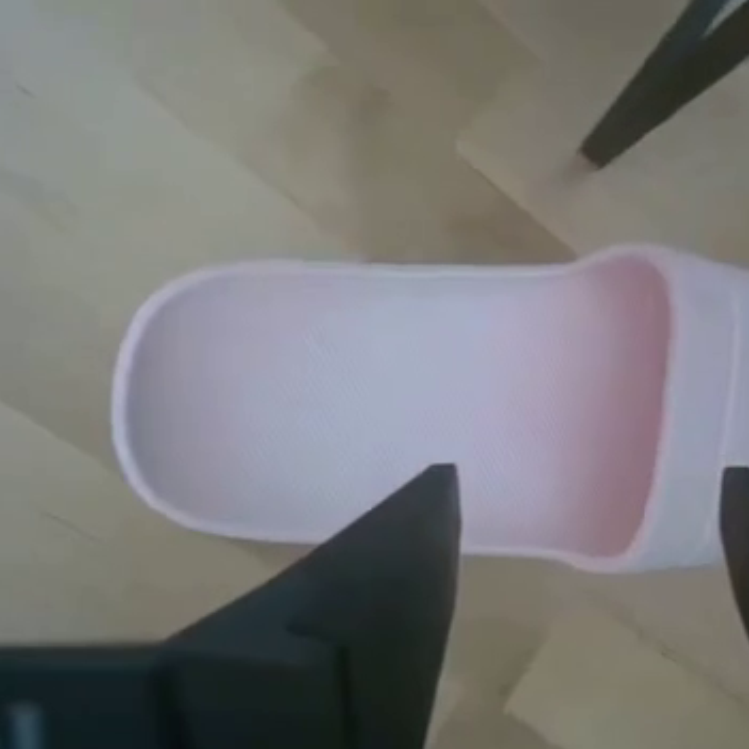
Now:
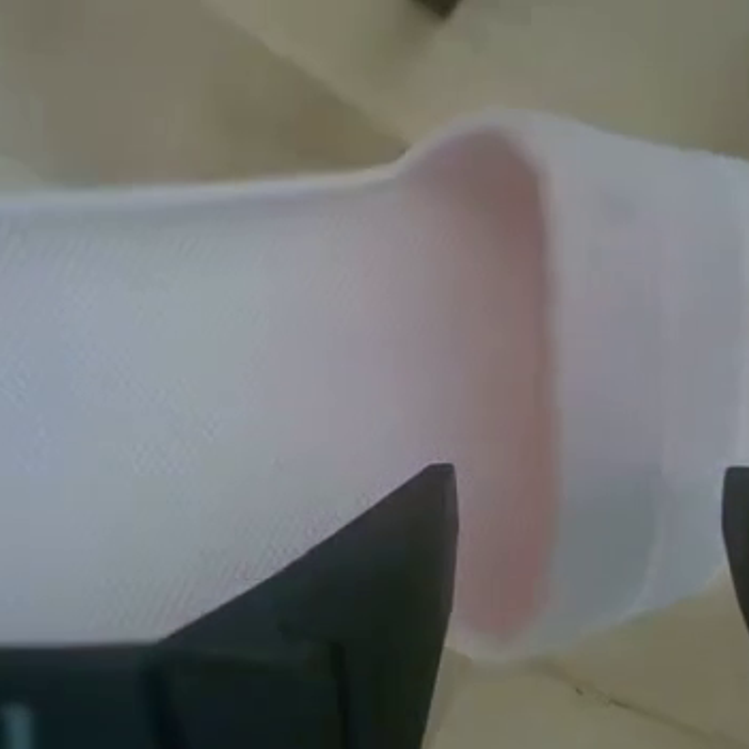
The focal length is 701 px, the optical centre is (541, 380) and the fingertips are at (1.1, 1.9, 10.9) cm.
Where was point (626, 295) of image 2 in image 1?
[715, 359]
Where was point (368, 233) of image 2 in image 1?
[546, 306]
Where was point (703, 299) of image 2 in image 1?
out of view
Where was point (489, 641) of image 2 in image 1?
[594, 556]
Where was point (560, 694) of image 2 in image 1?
[627, 634]
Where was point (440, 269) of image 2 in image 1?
[591, 334]
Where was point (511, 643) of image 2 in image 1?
[612, 559]
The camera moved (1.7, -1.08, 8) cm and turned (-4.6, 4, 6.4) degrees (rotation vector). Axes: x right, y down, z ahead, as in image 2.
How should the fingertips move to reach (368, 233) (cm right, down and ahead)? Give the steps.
In image 1: (546, 306)
Lens distortion: small
Corrected for the turn = (546, 306) rotated by (4.6, -4, -6.4) degrees = (485, 251)
Shift in x = 485 − 368 = 117 px
Pixels from centre = 485 − 541 = -56 px
Depth = (focal length × move right − pixels from centre × move ahead) ÷ shift = (701 × 1.7 − (-56) × 8) ÷ 117 = (1191.7 − (-448)) ÷ 117 = 1639.7 ÷ 117 = 14.0 cm
Right of the camera = (x − centre x) × depth ÷ focal length = (368 − 541) × 14.0 ÷ 701 = -3.5 cm
Down from the camera = (y − centre y) × depth ÷ focal length = (233 − 380) × 14.0 ÷ 701 = -2.9 cm
From the fingertips = (right, down, depth) − fingertips = (-3.5, -2.9, 14.0) − (1.1, 1.9, 10.9) = (-4.6, -4.8, 3.1) cm
Would closing now pinch that exact spot? no
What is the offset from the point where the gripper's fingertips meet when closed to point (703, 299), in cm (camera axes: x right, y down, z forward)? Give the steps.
In image 1: out of view, so can't triangulate
Depth by eye ≈ 11.9 cm
Right of the camera = (x − centre x) × depth ÷ focal length = (703 − 541) × 11.9 ÷ 701 = 2.8 cm
Down from the camera = (y − centre y) × depth ÷ focal length = (299 − 380) × 11.9 ÷ 701 = -1.4 cm
From the fingertips = (right, down, depth) − fingertips = (2.8, -1.4, 11.9) − (1.1, 1.9, 10.9) = (1.7, -3.3, 1.0) cm
Would closing now pinch that exact spot? no
